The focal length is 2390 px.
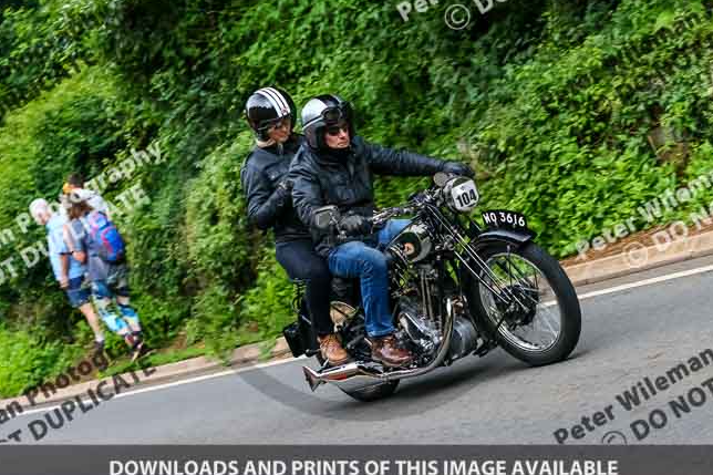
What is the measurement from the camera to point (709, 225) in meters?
20.2

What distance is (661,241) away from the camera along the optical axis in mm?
20508

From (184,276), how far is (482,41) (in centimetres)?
526

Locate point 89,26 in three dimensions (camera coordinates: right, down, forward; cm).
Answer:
(-413, -327, 3690)

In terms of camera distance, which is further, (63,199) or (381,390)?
(63,199)

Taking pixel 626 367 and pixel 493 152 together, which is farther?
pixel 493 152

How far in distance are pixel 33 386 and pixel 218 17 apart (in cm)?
694

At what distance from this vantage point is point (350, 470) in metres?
13.5

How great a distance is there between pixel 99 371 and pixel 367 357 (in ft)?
46.9

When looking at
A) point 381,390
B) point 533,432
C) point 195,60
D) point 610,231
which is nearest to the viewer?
point 533,432

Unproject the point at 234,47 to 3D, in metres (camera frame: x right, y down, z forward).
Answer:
(-1.79, -2.78, 34.86)

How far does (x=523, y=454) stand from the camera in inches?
484

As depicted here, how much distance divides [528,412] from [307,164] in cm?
275

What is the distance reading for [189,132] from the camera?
114 feet

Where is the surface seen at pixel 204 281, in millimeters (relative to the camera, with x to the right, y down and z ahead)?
(-1885, 548, 29574)

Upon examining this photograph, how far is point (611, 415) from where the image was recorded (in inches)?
499

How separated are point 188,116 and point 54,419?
10.9m

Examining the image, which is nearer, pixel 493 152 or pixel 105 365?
pixel 493 152

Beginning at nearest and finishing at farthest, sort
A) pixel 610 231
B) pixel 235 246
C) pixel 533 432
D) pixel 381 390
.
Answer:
pixel 533 432 < pixel 381 390 < pixel 610 231 < pixel 235 246

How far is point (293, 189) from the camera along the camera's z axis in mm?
15320

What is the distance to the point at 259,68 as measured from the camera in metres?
33.6

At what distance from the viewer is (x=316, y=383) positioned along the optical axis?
641 inches

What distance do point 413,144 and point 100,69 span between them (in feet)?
36.0
